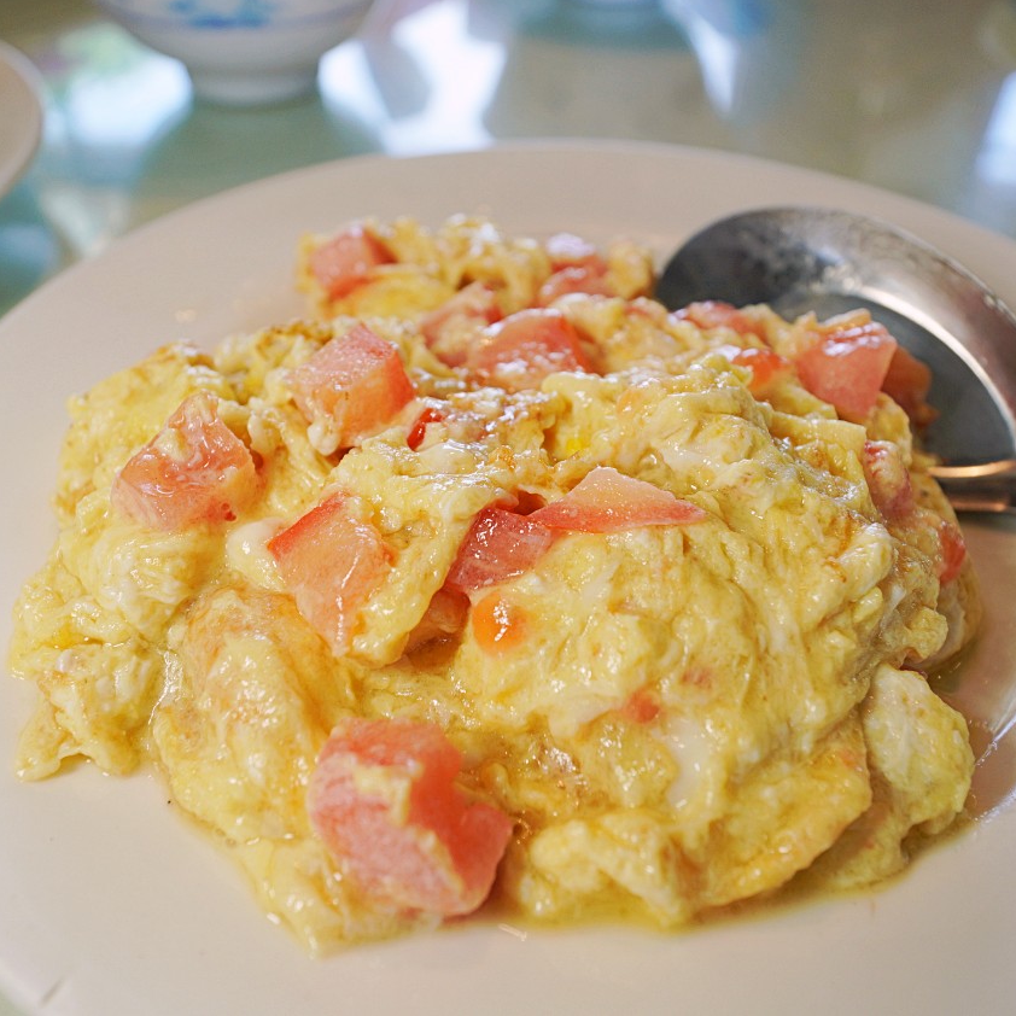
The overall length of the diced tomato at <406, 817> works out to 0.03m.
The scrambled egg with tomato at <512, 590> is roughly 0.15m across.
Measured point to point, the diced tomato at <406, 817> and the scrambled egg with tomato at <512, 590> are 0.04m apart.
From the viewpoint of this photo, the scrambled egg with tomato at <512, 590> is 0.23m away.
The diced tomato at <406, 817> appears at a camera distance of 0.20m.
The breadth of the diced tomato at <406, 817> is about 0.02m.
